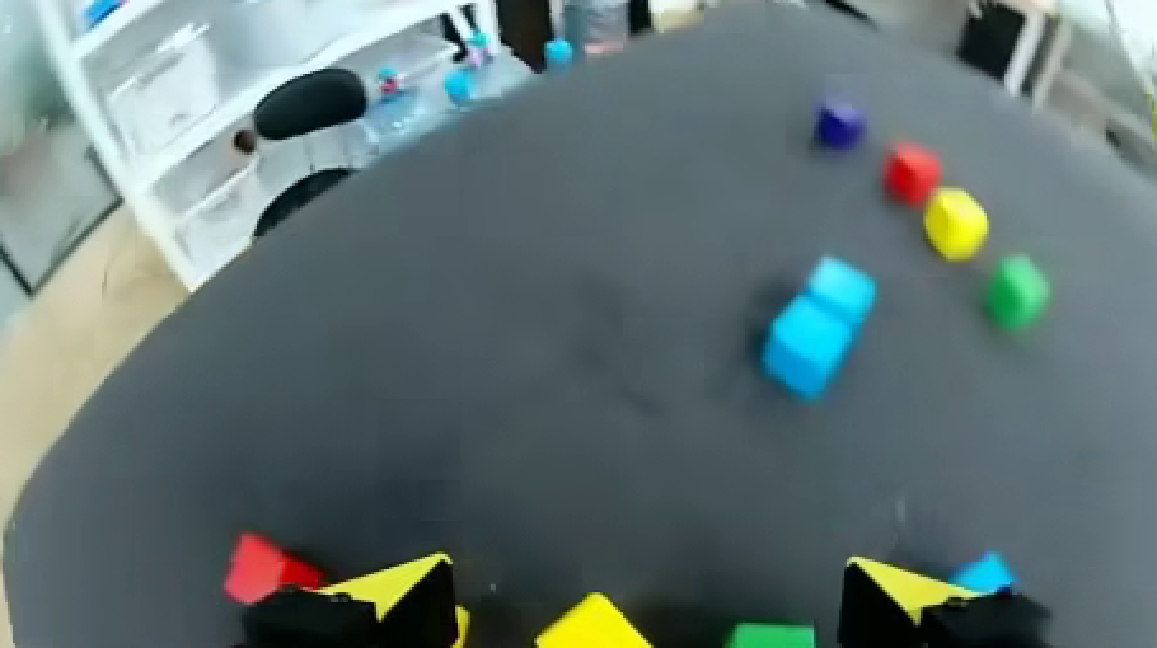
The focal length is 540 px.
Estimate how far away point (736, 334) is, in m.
0.285
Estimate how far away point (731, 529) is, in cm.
22.4
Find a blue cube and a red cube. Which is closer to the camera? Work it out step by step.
Blue cube: at (807, 346), depth ≈ 24.4 cm
Red cube: at (263, 567), depth ≈ 17.7 cm
Comparison: 17.7 < 24.4
Answer: red cube
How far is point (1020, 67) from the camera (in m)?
1.582
